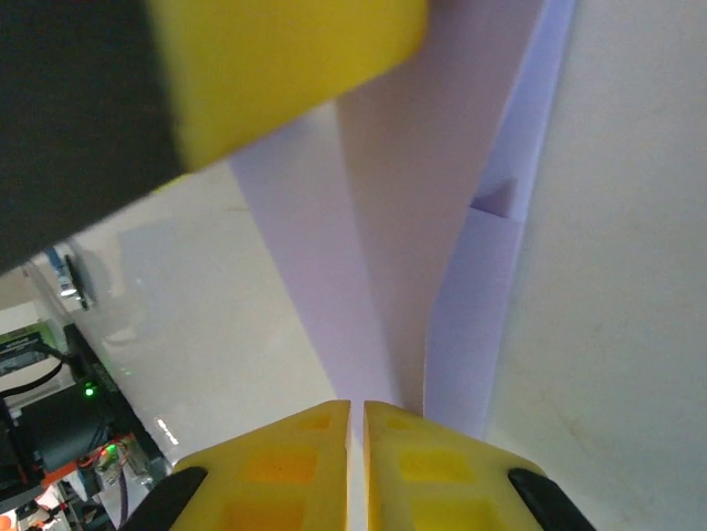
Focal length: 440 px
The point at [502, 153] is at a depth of 0.074 meters.
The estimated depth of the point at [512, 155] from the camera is 0.073 meters.
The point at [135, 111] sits 0.044 meters from the camera.
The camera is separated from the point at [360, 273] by 0.109 meters.
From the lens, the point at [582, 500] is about 0.084 meters away.
